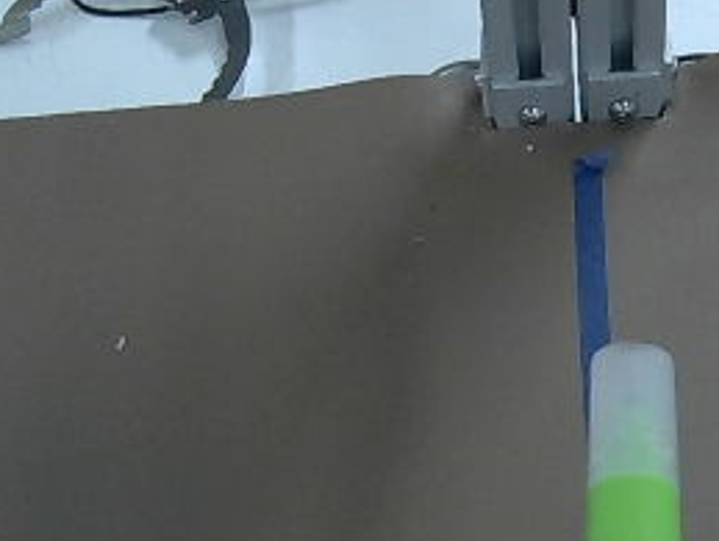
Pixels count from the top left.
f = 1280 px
the spot at pixel (240, 120) z-depth (millimeters):
505
the spot at pixel (489, 209) camera distance (millimeters):
456
front-most of the spot at pixel (387, 453), the spot at pixel (70, 29):
spot at pixel (387, 453)
